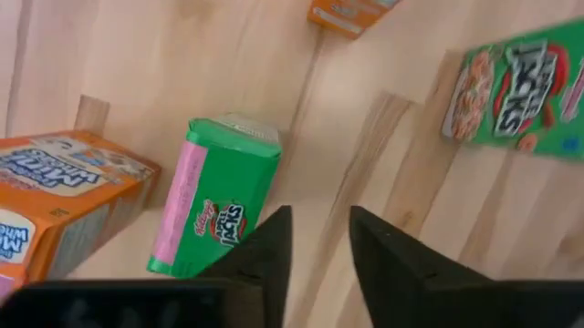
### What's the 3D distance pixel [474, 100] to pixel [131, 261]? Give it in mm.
306

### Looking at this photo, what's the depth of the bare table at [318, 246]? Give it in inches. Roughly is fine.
10

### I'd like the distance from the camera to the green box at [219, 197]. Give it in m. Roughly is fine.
0.12

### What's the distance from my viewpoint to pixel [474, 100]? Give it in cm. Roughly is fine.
22

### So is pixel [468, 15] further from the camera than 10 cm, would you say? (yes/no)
Yes.

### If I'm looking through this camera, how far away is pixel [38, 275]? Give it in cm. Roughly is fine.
13

